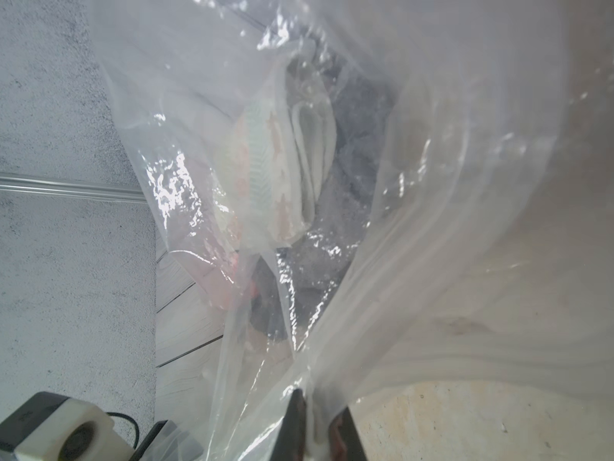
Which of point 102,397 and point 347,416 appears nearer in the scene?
point 347,416

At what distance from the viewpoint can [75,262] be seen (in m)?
0.65

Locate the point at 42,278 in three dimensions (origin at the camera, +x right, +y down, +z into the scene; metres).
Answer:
(-0.603, 0.103, 0.617)

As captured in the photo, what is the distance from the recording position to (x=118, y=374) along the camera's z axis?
0.64m

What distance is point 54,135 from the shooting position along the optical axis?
0.55m

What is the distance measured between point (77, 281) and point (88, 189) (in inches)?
8.43

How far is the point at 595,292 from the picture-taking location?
0.345 ft

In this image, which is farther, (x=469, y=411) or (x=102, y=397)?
(x=102, y=397)

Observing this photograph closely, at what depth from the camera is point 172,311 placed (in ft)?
2.14

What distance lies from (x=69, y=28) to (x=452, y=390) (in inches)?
23.37

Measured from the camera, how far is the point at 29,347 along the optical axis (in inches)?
22.83

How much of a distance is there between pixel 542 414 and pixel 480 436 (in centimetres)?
4.2

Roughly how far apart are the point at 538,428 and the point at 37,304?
0.87 meters

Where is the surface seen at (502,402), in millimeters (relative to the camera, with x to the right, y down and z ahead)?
(113, 92, 139)

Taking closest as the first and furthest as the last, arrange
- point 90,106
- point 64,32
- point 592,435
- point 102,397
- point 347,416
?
point 347,416 < point 592,435 < point 64,32 < point 90,106 < point 102,397

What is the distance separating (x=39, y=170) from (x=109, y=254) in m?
0.23

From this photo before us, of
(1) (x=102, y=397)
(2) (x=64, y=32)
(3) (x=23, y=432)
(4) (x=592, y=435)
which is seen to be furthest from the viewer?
(1) (x=102, y=397)

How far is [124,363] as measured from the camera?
0.65 meters

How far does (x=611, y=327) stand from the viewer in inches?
4.03

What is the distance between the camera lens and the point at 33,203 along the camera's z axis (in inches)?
25.15

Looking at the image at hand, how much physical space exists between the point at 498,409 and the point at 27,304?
0.86 meters

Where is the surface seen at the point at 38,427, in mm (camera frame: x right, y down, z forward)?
(-146, 100, 143)

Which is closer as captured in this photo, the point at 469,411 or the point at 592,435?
the point at 592,435
